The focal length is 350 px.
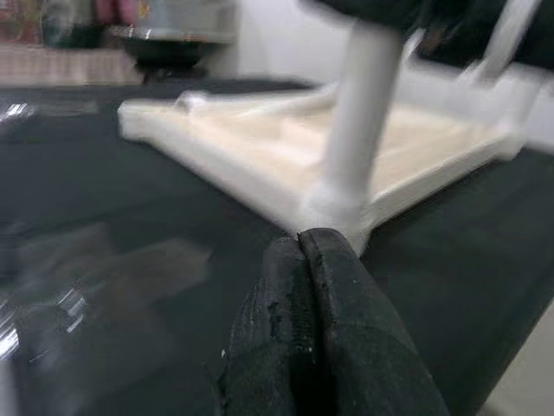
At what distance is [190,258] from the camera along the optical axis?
26.2cm

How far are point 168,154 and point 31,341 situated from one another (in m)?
0.287

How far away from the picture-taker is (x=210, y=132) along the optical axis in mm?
422

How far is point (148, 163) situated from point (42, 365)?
0.268m

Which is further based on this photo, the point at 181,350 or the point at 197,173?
the point at 197,173

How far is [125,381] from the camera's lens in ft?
0.567

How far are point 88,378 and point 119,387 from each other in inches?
0.68

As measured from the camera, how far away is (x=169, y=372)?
18.1 centimetres

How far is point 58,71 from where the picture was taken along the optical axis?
123.7cm

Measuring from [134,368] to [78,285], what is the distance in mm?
78

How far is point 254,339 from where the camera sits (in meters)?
0.062

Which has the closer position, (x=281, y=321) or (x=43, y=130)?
(x=281, y=321)

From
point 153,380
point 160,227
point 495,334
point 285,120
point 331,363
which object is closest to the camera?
point 331,363

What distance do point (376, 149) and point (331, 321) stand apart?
0.199 m

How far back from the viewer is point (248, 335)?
0.207ft

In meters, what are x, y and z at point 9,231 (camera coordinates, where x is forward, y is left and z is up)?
(0.265, 0.207, -0.016)

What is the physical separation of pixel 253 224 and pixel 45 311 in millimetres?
166

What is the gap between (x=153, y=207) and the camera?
322 millimetres

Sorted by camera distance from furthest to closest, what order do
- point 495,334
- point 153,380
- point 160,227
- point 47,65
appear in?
point 47,65 → point 160,227 → point 495,334 → point 153,380

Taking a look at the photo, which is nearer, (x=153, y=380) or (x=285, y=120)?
(x=153, y=380)

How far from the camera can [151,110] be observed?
18.73 inches

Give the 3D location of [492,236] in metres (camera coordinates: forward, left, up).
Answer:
(0.358, -0.214, -0.026)

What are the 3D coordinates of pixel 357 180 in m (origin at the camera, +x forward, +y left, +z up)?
(0.249, -0.052, 0.021)
